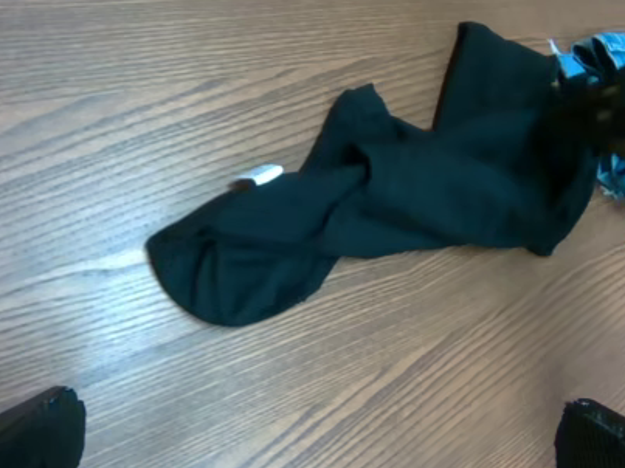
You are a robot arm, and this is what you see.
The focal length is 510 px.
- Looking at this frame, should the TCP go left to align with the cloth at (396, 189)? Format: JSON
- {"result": false}
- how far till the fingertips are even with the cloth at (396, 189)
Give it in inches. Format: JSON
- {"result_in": 13.5}
